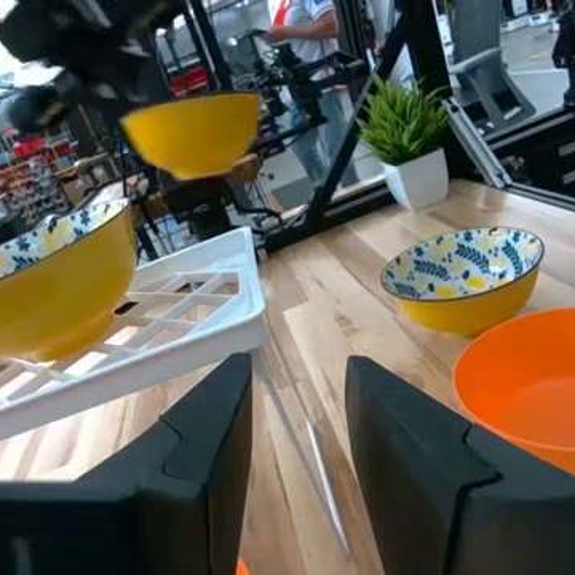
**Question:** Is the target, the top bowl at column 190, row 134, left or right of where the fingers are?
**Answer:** Hmm, left.

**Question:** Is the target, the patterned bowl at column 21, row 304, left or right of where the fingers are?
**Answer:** Hmm, left.

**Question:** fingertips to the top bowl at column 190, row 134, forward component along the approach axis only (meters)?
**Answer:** The top bowl at column 190, row 134 is 0.340m ahead.

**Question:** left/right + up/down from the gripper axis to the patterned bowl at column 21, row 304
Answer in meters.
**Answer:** You'd move 0.120m to the left and 0.030m down.

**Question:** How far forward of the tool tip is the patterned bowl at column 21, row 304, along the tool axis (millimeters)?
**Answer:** 122mm along the approach axis.

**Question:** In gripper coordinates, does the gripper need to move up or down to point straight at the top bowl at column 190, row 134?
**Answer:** Shift up.

